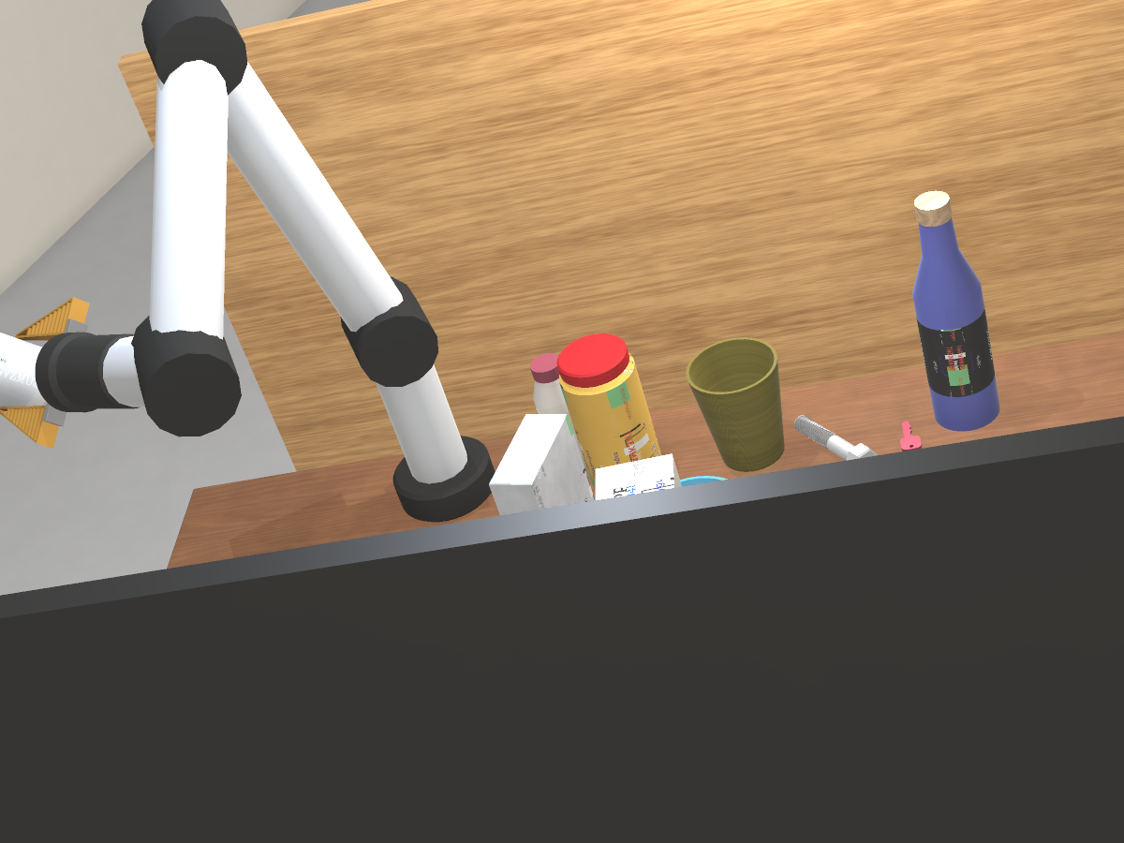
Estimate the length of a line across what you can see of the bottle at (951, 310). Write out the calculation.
Physical span ~ 5.9 cm
Opposite edges: (916, 316), (984, 305)
Span in pixels = sqrt((984 - 916)**2 + (316 - 305)**2) = 69 px
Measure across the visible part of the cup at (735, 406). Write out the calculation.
Physical span ~ 7.4 cm
Opposite edges: (705, 420), (780, 387)
Span in pixels = sqrt((780 - 705)**2 + (420 - 387)**2) = 82 px
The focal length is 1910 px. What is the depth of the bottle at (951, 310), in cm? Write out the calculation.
Distance = focal length * physical span / span in pixels = 1910 * 5.9 / 69 = 163.3 cm
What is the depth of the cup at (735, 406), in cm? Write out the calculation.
Distance = focal length * physical span / span in pixels = 1910 * 7.4 / 82 = 172.4 cm
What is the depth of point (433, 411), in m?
1.789
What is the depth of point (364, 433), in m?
2.292
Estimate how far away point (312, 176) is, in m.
1.637
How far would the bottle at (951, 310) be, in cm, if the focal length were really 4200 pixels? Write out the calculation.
Distance = focal length * physical span / span in pixels = 4200 * 5.9 / 69 = 359.1 cm
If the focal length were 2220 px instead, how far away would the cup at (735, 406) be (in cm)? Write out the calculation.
Distance = focal length * physical span / span in pixels = 2220 * 7.4 / 82 = 200.3 cm
